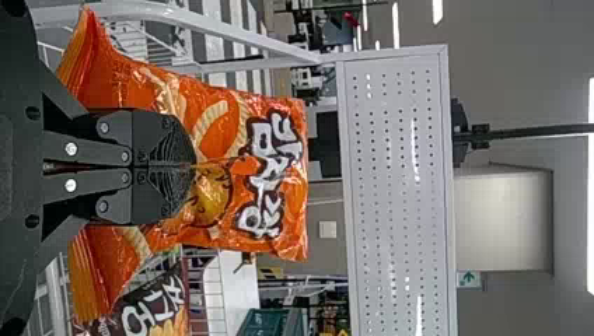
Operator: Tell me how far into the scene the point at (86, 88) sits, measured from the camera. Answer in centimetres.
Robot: 16.4 cm
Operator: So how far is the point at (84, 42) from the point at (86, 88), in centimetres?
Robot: 2.4 cm
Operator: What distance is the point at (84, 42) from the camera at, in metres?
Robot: 0.159 m
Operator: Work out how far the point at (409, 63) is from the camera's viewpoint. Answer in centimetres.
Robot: 52.3 cm
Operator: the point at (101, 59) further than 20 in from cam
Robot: no
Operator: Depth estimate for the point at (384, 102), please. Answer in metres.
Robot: 0.533 m
